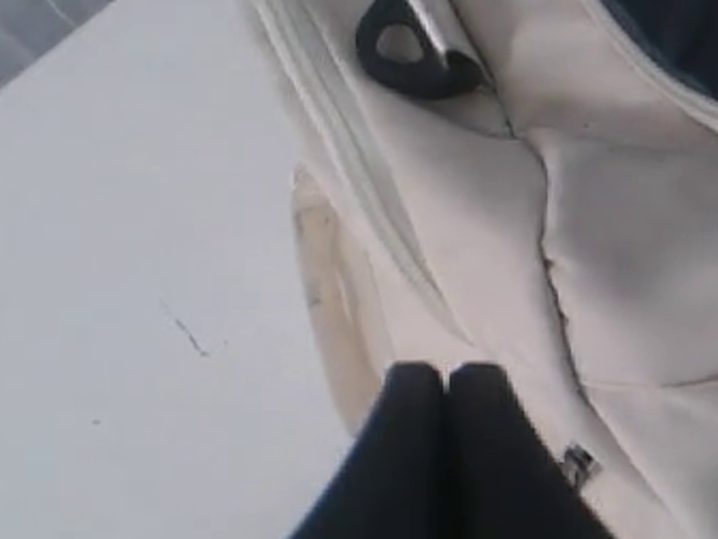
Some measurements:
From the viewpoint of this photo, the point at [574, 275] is 21.8 centimetres away.
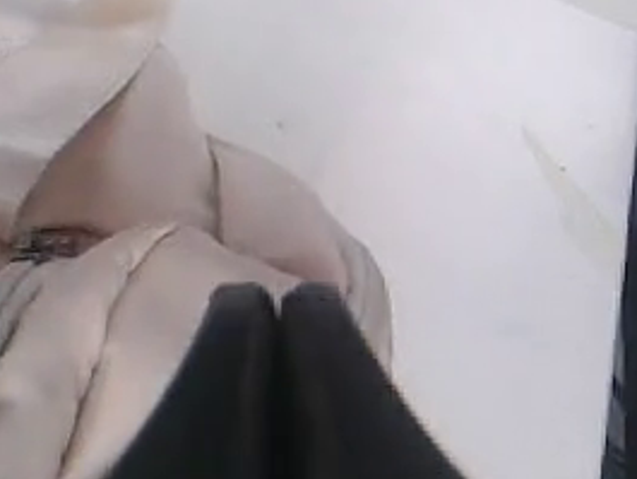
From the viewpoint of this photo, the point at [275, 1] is 47.4 centimetres away.
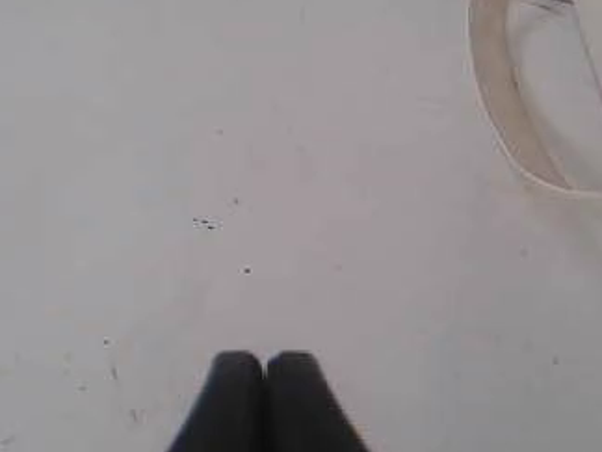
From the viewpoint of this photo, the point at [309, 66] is 39.3 centimetres away.
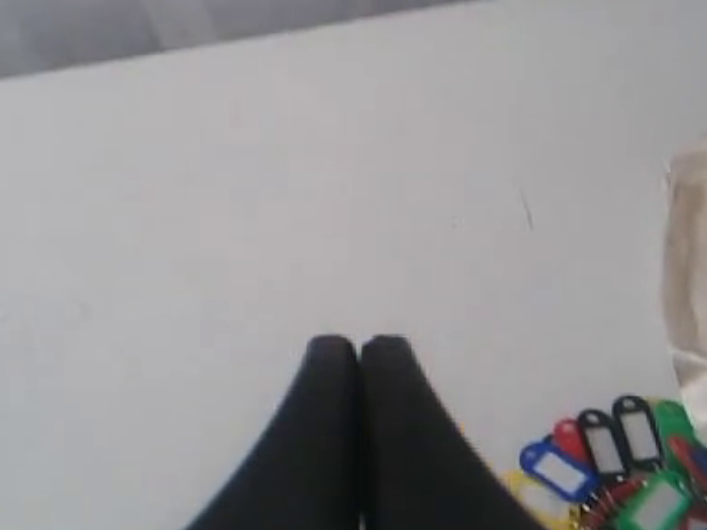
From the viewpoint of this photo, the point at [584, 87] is 72.4 centimetres away.
